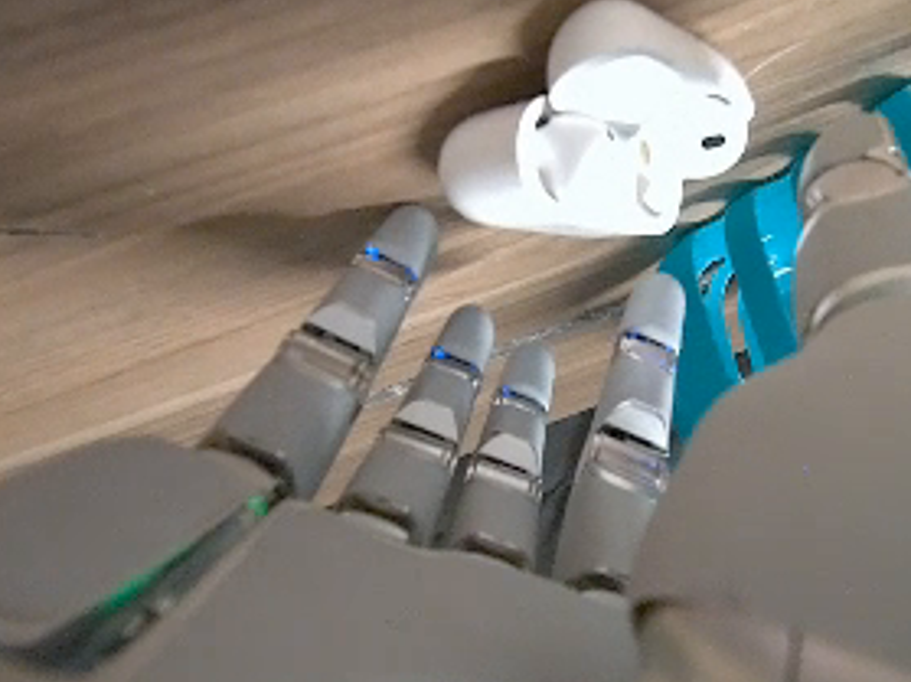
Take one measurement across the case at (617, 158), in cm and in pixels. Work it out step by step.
True size ≈ 3.5 cm
Opposite edges: (547, 88), (678, 219)
Size in pixels = √((678 − 547)² + (219 − 88)²) = 185 px
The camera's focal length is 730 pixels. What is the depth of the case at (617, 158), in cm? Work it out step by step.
Distance = focal length × true size / size in pixels = 730 × 3.5 / 185 = 13.8 cm
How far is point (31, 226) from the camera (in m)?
0.14
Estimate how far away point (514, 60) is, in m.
0.14
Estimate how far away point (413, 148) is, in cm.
15.6
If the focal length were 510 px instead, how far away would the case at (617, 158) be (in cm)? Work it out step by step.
Distance = focal length × true size / size in pixels = 510 × 3.5 / 185 = 9.6 cm
